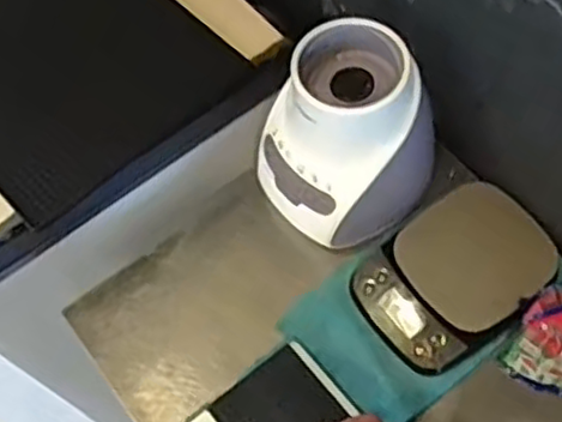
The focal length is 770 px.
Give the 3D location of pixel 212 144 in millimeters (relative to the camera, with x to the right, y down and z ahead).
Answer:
(-79, -77, 916)

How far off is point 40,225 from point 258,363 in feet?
0.870

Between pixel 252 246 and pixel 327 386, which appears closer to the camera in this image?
pixel 327 386

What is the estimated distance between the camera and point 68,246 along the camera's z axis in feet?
2.869

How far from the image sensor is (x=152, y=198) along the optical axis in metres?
0.907

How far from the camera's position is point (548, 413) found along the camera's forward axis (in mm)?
726

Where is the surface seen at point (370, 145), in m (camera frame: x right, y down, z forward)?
(0.086, -0.062, 0.735)

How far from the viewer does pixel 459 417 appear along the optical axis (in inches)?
28.77

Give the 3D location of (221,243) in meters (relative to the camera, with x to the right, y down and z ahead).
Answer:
(-0.066, 0.037, 0.855)

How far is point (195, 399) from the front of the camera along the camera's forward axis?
794mm

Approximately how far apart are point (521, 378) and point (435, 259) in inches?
8.93

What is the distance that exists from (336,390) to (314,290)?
0.115 m

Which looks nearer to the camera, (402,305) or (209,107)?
(402,305)

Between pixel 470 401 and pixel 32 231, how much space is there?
0.481 metres

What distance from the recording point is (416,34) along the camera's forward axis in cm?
78.5

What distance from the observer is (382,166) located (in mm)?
743

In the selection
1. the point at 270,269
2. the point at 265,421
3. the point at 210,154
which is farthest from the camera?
the point at 210,154

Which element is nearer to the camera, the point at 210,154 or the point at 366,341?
the point at 366,341

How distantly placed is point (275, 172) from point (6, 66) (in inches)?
12.17

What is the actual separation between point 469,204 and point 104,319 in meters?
0.442

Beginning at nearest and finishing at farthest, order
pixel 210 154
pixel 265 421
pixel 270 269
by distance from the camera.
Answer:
pixel 265 421 → pixel 270 269 → pixel 210 154

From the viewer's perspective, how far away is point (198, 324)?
0.828 metres

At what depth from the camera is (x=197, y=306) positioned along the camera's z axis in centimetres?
83.4
